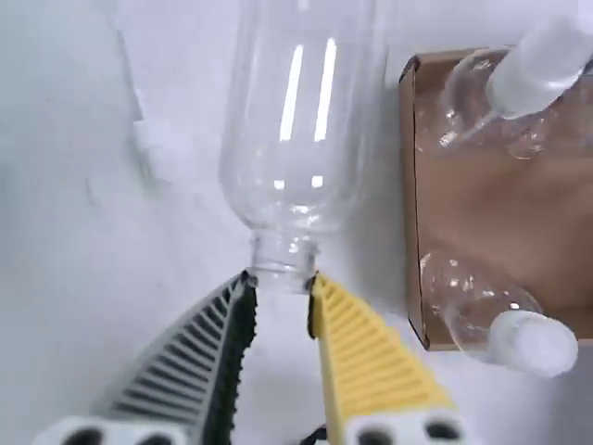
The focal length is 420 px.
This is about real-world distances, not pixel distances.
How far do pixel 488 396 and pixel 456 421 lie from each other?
0.766 ft

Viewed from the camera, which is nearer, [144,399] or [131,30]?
[144,399]

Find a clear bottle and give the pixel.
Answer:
(296, 120)

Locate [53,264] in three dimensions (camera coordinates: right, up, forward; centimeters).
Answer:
(-16.5, -2.8, 28.4)

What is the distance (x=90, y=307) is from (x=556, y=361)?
0.269m

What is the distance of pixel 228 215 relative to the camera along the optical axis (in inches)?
10.86

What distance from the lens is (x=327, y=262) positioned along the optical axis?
27.6cm

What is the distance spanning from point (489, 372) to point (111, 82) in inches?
12.23

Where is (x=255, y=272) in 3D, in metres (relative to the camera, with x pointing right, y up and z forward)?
(-0.013, -0.015, 0.127)

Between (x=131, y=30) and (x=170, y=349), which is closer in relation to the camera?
(x=170, y=349)

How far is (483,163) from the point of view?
0.265 meters

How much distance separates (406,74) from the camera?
24.6 cm

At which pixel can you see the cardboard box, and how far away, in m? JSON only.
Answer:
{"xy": [413, 195], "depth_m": 0.240}

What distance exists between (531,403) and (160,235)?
26.9cm

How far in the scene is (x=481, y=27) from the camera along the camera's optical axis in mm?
259

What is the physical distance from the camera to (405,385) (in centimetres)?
8.9

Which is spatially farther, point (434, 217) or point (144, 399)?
point (434, 217)

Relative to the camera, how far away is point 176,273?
11.02 inches

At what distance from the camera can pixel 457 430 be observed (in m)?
0.076
